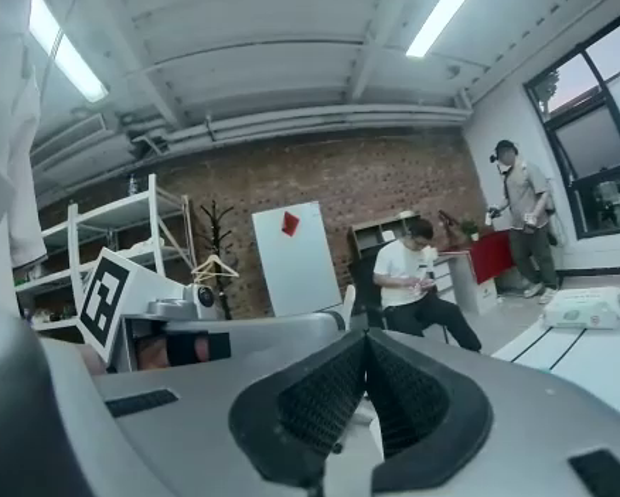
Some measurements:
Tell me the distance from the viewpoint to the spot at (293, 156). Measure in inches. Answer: approximately 91.8 inches
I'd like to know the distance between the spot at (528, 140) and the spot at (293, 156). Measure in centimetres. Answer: approximately 294.6 centimetres
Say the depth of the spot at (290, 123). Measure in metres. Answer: approximately 2.057 metres
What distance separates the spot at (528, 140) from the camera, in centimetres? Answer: approximately 154.6 centimetres
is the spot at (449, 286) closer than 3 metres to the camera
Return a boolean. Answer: true
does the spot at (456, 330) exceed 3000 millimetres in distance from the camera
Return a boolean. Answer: false
